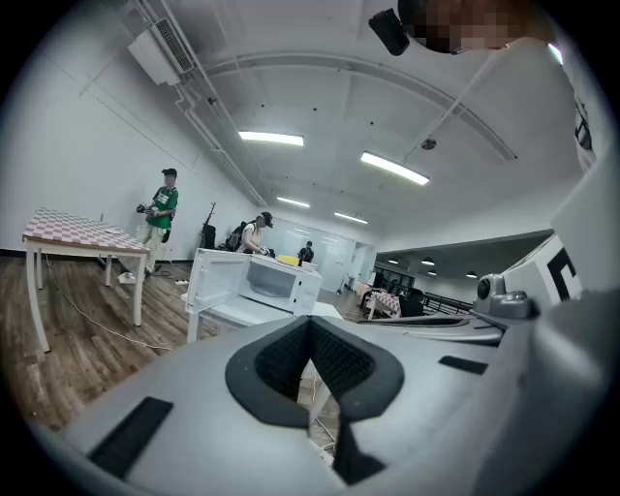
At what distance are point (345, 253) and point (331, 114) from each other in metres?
4.402

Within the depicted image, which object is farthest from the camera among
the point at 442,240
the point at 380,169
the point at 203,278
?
the point at 380,169

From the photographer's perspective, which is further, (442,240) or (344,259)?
(344,259)

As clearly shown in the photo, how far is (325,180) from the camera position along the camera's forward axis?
471.2 cm

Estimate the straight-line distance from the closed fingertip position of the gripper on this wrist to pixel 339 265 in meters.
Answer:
5.517

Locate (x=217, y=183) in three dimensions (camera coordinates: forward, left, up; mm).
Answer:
(3532, 2546, 1749)

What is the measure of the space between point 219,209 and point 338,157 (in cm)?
368.8

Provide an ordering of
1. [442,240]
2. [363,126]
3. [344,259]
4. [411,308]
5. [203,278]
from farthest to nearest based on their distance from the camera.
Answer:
[344,259]
[442,240]
[363,126]
[411,308]
[203,278]

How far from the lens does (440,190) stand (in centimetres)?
276.8

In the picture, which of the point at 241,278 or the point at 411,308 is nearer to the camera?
the point at 241,278

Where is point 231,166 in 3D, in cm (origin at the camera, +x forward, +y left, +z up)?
(333.3, 205.1, 211.6)

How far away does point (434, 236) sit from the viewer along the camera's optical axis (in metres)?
2.902

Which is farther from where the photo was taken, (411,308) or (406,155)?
(406,155)

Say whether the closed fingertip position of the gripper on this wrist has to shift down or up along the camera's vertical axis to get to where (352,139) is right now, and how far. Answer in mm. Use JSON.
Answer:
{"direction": "up", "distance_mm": 2321}

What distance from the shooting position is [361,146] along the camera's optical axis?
2765 mm

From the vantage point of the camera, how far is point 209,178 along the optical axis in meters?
3.188

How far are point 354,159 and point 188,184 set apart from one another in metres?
3.959

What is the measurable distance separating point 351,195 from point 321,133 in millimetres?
2787

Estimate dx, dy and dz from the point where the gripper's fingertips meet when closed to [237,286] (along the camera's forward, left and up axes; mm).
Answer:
(629, 394, -166)

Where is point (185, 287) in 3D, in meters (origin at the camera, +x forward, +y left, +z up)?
(1.985, 2.062, -0.691)

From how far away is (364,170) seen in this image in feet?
11.731

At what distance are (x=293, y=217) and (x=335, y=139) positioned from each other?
3.257 m

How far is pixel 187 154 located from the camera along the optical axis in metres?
2.278

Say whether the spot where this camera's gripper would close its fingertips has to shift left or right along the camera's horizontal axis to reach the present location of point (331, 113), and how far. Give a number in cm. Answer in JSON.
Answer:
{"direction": "right", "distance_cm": 41.7}

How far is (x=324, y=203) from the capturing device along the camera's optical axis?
5.573 m

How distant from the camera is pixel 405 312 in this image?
1.820m

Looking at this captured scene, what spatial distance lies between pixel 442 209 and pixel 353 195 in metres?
2.995
